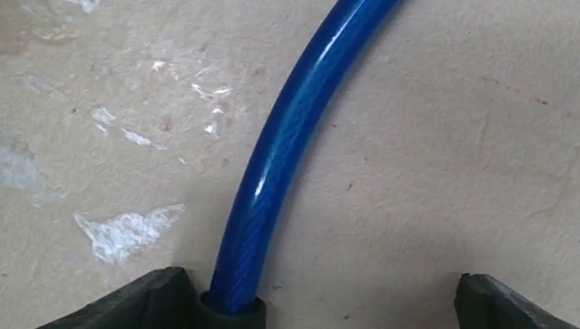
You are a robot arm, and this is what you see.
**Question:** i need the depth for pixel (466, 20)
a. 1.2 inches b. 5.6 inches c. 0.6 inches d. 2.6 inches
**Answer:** b

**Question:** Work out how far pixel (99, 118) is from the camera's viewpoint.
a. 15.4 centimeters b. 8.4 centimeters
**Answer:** a

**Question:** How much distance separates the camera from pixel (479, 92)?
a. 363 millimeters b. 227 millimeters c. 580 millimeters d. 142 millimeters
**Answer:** d

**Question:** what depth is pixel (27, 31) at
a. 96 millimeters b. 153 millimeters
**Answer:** b

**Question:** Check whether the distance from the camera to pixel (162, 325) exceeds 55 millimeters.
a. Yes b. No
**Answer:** a

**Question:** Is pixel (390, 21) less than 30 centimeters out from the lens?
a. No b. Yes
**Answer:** b

